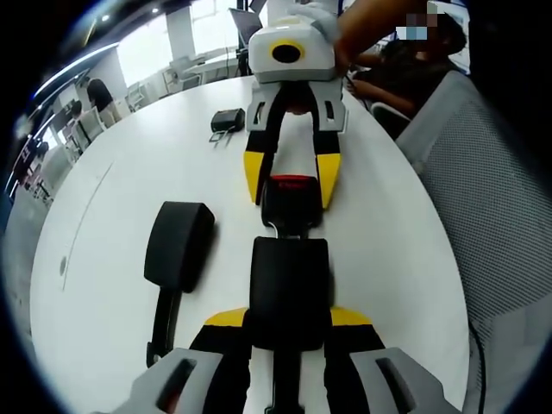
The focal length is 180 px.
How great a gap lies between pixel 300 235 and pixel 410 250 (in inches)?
4.22

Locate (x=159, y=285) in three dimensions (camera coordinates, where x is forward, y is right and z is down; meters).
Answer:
(0.112, -0.097, 0.052)

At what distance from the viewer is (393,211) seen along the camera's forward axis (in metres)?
0.16

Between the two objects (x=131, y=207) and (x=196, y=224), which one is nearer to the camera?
(x=196, y=224)

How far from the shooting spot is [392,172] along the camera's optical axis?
0.635 ft

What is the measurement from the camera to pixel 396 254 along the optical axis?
0.14 metres

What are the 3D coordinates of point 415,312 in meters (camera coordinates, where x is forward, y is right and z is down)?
(0.109, 0.111, 0.079)

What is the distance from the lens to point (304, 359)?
0.326 ft

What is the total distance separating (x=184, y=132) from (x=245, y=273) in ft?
0.92

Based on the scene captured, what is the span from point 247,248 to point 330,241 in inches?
2.72

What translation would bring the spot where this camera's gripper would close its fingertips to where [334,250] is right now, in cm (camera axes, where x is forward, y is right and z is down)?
(2.8, 3.8, -3.3)

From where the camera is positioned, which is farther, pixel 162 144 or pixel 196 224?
pixel 162 144

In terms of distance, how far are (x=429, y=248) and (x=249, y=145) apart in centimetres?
20.6

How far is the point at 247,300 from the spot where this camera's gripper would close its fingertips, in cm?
3.2

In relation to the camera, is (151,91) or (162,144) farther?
(151,91)

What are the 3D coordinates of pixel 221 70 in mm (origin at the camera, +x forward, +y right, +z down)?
(1730, -839, -1997)

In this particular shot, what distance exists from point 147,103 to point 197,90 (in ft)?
13.64

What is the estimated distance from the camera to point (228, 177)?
0.19 metres

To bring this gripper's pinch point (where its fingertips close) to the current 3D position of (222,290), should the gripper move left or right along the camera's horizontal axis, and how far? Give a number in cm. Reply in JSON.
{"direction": "left", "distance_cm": 5.1}

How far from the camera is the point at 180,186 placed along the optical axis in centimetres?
18.9

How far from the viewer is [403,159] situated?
0.21 m

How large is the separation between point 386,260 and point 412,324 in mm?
64

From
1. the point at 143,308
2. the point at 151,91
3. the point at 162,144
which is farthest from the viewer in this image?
the point at 151,91

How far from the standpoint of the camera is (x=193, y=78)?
1.47 m

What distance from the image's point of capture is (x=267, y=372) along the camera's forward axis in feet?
0.31

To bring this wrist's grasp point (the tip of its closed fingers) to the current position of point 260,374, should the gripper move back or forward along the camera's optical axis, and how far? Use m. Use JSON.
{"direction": "back", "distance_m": 0.022}

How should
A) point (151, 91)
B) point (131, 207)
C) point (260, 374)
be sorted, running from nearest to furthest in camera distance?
point (260, 374) < point (131, 207) < point (151, 91)
